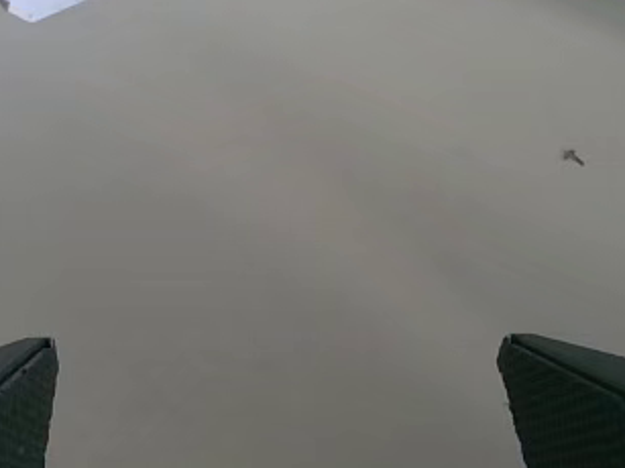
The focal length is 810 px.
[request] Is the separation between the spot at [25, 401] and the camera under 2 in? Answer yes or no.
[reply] No.
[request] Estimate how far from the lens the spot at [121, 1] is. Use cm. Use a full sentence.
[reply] The spot at [121, 1] has a depth from the camera of 27.4 cm.
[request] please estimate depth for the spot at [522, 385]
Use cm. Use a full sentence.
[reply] The range from the camera to the spot at [522, 385] is 9.9 cm.
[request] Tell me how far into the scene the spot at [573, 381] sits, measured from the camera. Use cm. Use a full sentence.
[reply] The range from the camera to the spot at [573, 381] is 8.7 cm.
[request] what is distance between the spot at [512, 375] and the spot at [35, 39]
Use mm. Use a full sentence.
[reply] The 3D distance between the spot at [512, 375] and the spot at [35, 39] comes to 199 mm.
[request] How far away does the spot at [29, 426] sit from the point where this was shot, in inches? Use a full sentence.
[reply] The spot at [29, 426] sits 3.3 in from the camera.
